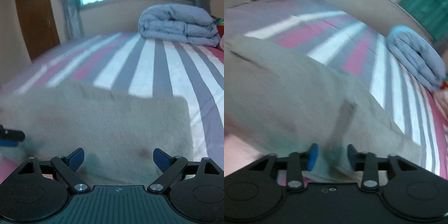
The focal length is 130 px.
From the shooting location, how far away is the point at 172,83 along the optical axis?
0.297m

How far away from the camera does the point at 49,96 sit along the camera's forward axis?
13.30 inches

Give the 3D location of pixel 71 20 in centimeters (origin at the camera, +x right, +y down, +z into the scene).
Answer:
(-56.7, -125.0, 137.6)

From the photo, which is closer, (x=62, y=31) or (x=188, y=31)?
(x=188, y=31)

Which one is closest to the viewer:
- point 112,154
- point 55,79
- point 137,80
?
point 112,154

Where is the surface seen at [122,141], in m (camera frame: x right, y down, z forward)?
(0.017, 0.046, 0.202)

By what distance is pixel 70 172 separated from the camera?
0.069m

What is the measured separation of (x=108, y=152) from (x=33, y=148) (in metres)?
0.150

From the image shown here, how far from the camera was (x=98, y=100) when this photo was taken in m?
0.290

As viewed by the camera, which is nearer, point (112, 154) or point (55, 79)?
point (112, 154)

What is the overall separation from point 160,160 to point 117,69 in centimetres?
33.7

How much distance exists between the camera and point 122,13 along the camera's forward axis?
1.281 metres

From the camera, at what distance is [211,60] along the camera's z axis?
396 millimetres

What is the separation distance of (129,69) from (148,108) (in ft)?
0.608

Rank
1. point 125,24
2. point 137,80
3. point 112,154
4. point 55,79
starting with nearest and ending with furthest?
point 112,154
point 137,80
point 55,79
point 125,24

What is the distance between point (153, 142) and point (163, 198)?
151mm

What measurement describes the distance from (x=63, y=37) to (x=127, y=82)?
76.99 inches

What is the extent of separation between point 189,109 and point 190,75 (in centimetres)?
15.1

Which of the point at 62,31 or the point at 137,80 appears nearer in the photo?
the point at 137,80

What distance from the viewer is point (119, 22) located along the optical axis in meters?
1.380

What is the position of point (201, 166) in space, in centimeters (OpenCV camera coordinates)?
(6.0, 3.6, 6.6)

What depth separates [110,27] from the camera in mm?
1458

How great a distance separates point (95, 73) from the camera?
1.308 ft
